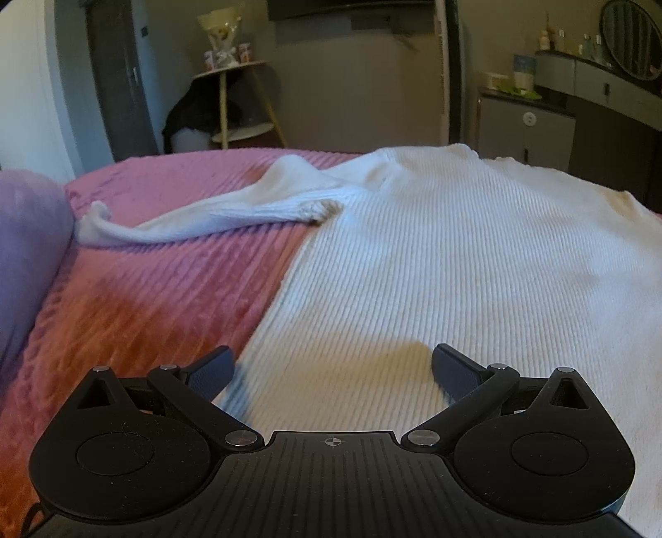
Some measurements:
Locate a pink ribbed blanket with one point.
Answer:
(157, 298)
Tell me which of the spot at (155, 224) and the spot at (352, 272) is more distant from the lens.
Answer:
spot at (155, 224)
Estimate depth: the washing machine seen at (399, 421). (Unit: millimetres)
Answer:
Not in view.
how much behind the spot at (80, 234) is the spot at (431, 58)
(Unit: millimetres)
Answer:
945
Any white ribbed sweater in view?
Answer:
Yep.
